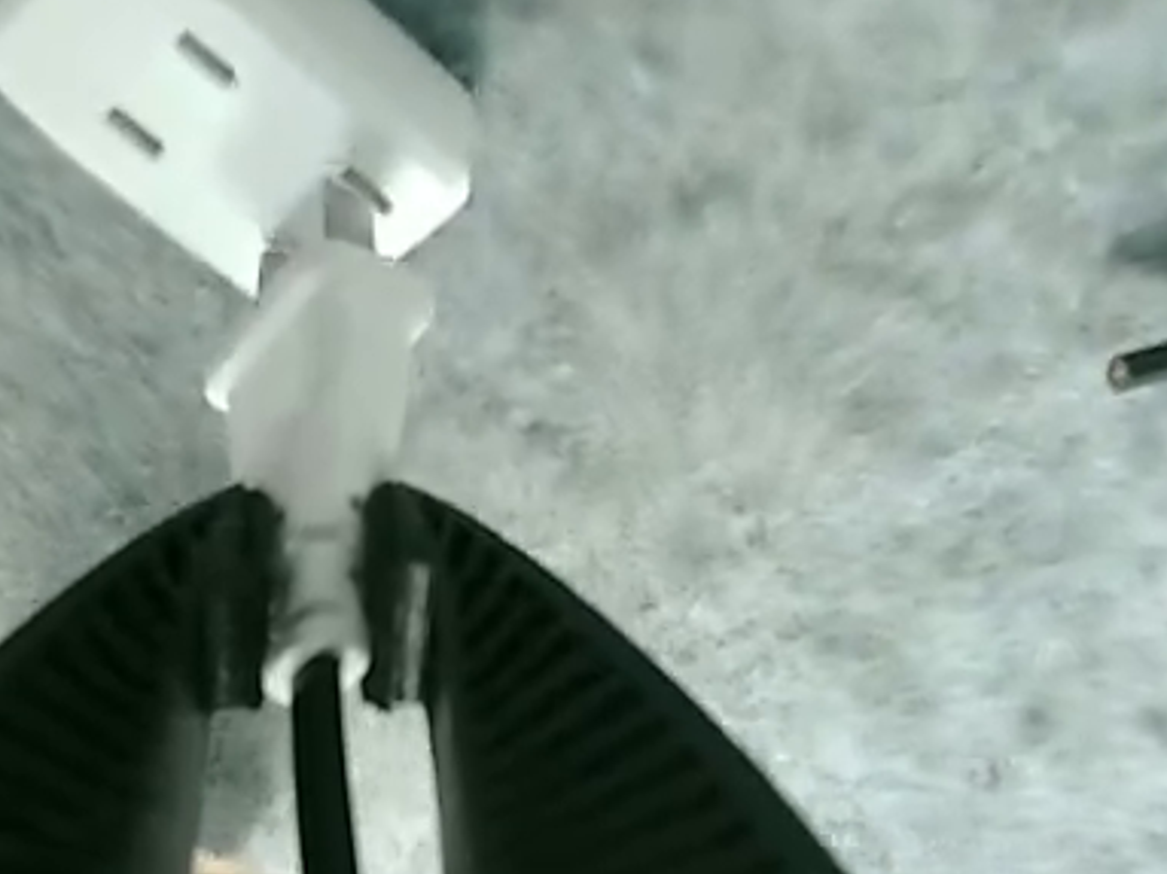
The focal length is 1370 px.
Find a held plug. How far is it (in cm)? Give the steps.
Position in the image: (318, 366)
Edges: (262, 679), (343, 242)
Size in pixels = √((343 − 262)² + (679 − 242)²) = 444 px
Real size ≈ 4.0 cm
Depth = focal length × real size / size in pixels = 1370 × 4.0 / 444 = 12.3 cm
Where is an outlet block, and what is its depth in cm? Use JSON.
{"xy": [211, 92], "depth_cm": 14.0}
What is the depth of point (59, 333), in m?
0.182
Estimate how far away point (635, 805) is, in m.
0.089
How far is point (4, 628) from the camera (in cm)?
21.5
